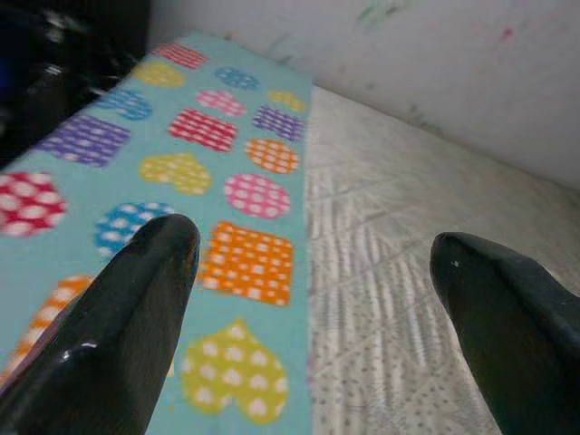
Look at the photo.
distant one of the surface at (193, 53), the surface at (349, 200) ... surface at (193, 53)
the surface at (374, 199) or the surface at (206, 169) farther away ... surface at (374, 199)
the surface at (323, 268) distance from lens (inches) ... 24
farther from camera (the surface at (552, 235) vs the surface at (410, 318)) ... surface at (552, 235)
the surface at (349, 200) / the surface at (206, 169) distance (inches) ... 12
